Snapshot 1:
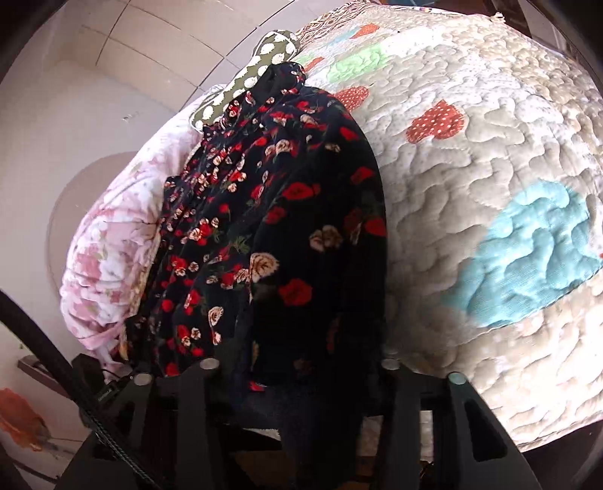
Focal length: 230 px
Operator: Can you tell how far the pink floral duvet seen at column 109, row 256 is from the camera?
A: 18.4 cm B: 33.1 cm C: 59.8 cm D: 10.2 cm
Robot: C
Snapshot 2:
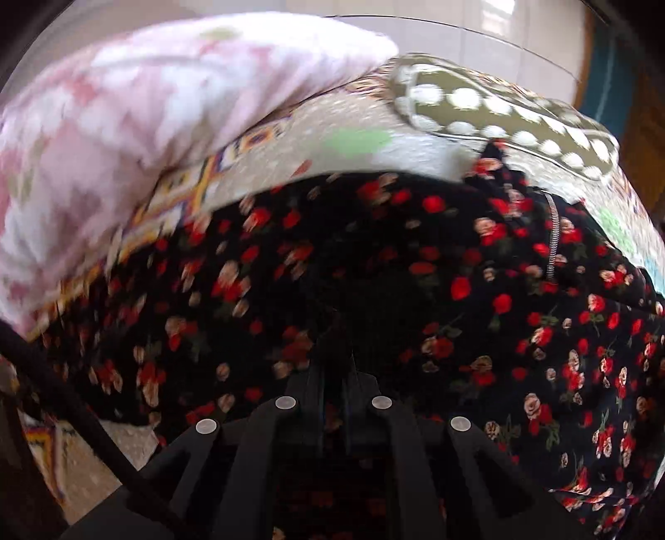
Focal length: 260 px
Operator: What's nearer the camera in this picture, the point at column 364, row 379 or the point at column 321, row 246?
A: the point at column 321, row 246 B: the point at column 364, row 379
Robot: B
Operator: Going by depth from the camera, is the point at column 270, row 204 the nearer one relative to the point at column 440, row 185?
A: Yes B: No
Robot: B
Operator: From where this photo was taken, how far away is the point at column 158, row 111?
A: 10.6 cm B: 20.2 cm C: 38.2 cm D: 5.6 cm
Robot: B
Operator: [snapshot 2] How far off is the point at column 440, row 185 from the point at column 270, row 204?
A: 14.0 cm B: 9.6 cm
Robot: A
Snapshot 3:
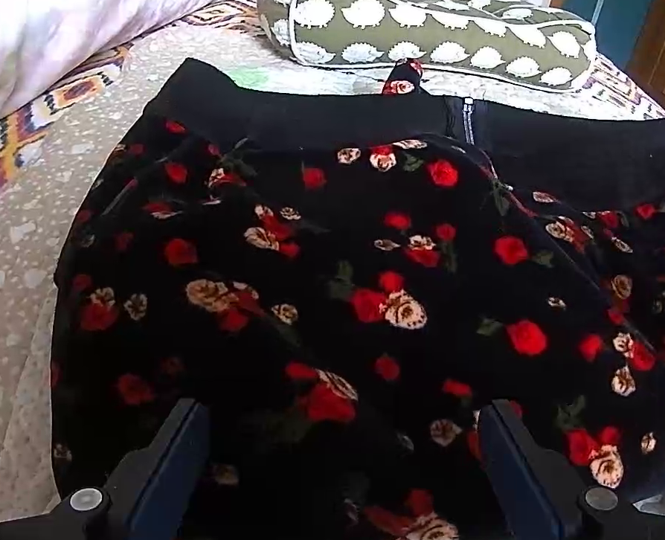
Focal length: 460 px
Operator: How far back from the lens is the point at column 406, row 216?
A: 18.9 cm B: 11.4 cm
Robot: A
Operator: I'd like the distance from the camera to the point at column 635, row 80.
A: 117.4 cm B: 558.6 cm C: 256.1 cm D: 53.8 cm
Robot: C
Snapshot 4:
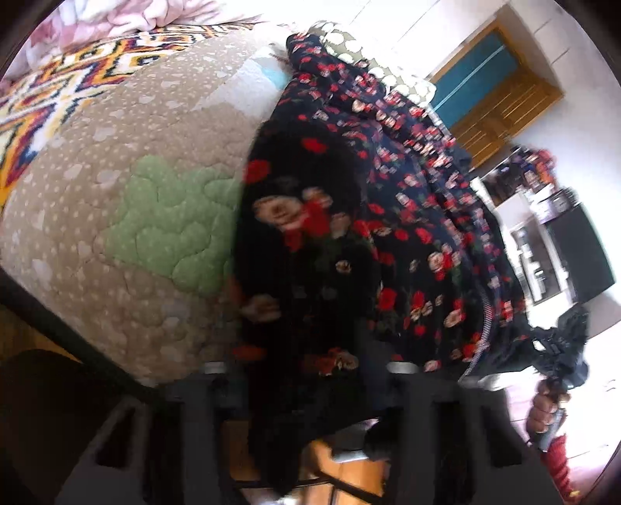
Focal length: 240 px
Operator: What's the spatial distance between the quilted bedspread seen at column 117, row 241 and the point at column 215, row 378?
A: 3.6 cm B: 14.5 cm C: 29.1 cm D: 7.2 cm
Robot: D
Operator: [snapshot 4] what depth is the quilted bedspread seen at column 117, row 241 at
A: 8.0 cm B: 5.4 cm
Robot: A
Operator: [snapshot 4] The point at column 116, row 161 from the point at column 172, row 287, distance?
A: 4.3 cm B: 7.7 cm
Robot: B
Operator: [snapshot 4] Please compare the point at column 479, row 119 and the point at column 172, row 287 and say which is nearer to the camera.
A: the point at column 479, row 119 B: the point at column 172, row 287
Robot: B
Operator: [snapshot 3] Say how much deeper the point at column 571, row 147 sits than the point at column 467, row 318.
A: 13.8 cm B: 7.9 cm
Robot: A
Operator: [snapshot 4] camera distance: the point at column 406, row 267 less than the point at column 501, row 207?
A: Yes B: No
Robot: A
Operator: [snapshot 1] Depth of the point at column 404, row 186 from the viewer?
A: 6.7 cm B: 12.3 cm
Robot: B
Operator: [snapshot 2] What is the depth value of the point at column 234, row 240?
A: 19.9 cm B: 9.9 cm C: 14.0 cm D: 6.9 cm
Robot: A
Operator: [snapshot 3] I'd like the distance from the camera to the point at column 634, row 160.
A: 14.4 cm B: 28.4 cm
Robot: B
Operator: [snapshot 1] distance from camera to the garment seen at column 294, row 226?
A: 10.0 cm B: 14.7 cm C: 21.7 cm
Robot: A
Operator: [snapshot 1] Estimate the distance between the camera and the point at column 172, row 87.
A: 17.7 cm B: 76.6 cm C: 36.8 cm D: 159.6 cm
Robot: D
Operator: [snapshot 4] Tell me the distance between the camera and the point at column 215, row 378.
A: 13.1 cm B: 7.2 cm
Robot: B
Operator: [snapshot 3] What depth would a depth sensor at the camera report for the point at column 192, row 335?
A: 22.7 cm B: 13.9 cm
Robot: B
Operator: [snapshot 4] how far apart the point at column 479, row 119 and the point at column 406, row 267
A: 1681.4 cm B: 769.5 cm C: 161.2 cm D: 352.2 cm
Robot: D
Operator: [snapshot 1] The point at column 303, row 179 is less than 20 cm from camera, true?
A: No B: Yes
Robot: B
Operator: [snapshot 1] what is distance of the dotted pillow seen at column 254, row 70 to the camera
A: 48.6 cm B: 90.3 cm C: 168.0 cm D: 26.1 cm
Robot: A
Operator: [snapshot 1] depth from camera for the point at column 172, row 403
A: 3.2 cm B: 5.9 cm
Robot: B
